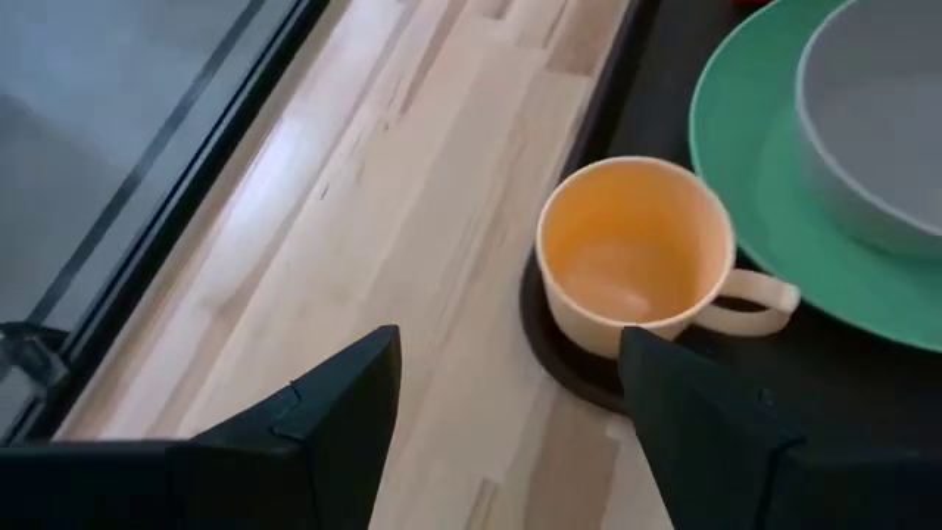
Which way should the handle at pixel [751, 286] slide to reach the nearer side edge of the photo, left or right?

Right

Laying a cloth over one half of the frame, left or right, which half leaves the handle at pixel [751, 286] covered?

Right

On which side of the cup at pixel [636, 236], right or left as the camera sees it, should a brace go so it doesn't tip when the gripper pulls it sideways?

Left

